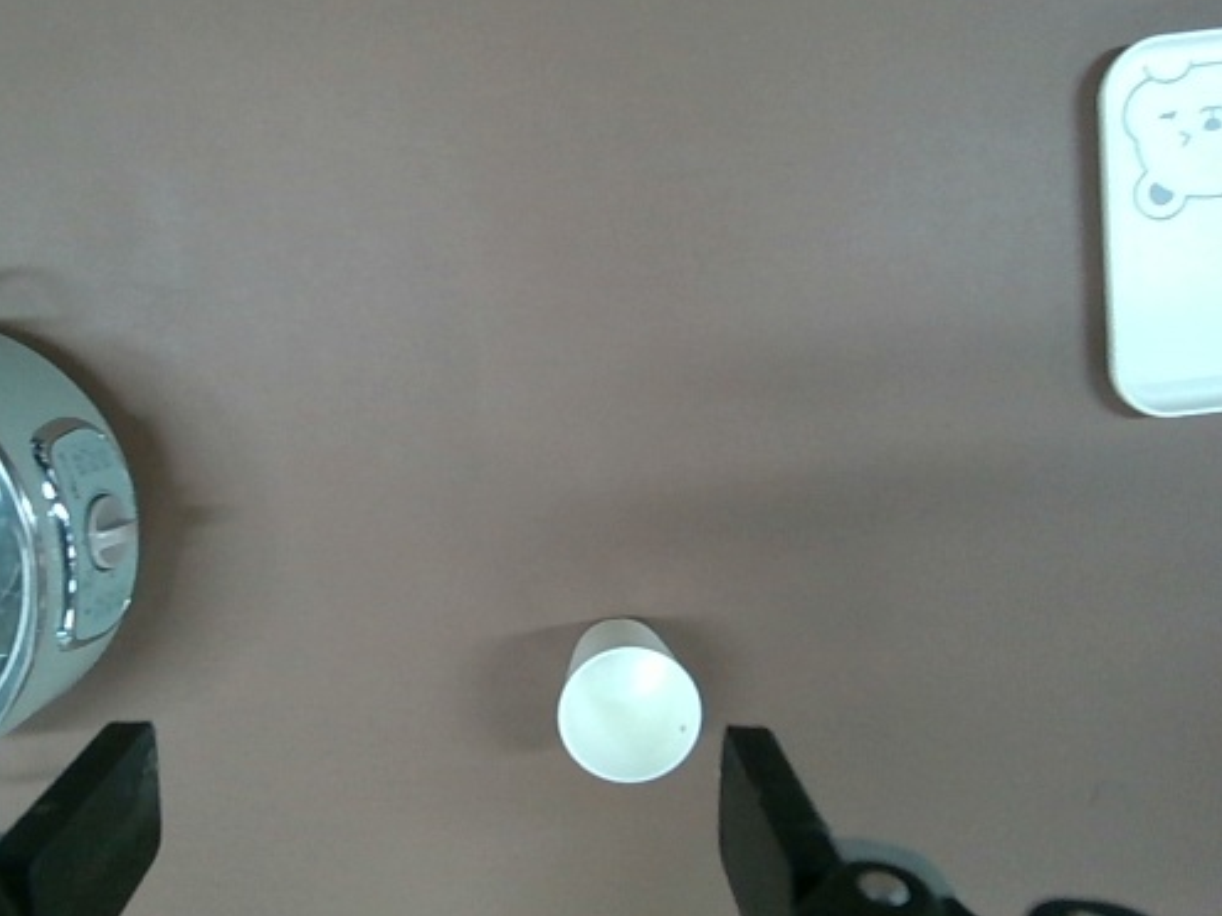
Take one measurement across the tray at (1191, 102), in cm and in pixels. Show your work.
Physical span ≈ 22.2 cm
Edges: (1189, 33), (1189, 413)
Apparent span = 413 - 33 = 380 px
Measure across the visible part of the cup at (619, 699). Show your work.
Physical span ≈ 7.7 cm
Edges: (559, 699), (699, 699)
Apparent span = 699 - 559 = 140 px
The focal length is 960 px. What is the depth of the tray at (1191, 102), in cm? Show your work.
Distance = focal length · physical span / apparent span = 960 · 22.2 / 380 = 56.1 cm
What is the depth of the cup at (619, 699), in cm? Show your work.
Distance = focal length · physical span / apparent span = 960 · 7.7 / 140 = 52.8 cm
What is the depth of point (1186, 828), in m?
0.603
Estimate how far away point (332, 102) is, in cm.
56.8
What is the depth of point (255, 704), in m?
0.608
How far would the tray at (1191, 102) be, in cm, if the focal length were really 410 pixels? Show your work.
Distance = focal length · physical span / apparent span = 410 · 22.2 / 380 = 24.0 cm
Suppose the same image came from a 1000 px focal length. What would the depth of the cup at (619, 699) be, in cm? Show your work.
Distance = focal length · physical span / apparent span = 1000 · 7.7 / 140 = 55.0 cm
